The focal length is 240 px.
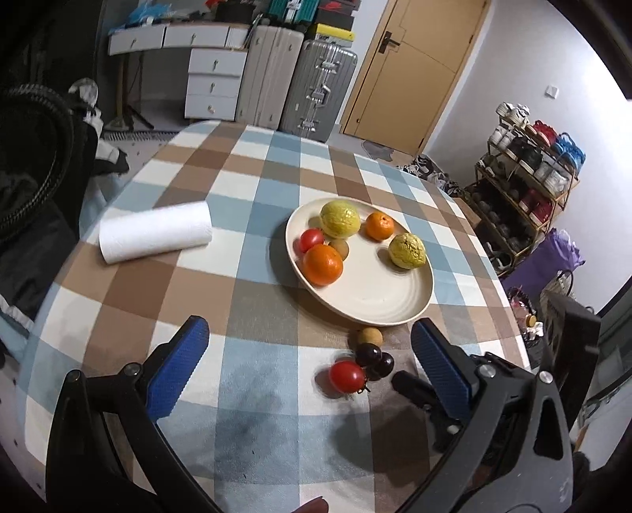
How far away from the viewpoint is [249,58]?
42.06 inches

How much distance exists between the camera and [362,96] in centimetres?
177.6

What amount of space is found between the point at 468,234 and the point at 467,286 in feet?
0.619

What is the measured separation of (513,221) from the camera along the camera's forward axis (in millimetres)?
1162

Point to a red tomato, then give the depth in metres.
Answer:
(347,377), 0.176 metres

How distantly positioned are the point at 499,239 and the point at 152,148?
2.190 metres

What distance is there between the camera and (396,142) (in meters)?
2.154

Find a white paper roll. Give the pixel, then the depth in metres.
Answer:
(156, 231), 0.205 metres

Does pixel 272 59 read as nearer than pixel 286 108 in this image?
Yes

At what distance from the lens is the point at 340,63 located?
1.141 meters

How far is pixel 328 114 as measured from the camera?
4.618 ft

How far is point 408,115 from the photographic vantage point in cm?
192.6

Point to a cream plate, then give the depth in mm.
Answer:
[371,290], 277 mm

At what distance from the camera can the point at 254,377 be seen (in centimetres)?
17.9

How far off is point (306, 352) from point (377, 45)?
2176 mm

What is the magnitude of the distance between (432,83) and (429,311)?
2328mm

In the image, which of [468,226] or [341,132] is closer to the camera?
[468,226]

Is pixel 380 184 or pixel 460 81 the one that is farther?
pixel 460 81

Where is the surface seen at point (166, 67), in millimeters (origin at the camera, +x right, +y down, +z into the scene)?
(-1104, -1396, 1241)

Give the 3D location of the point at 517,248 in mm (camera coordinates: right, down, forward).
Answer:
(1261, 4, 1069)
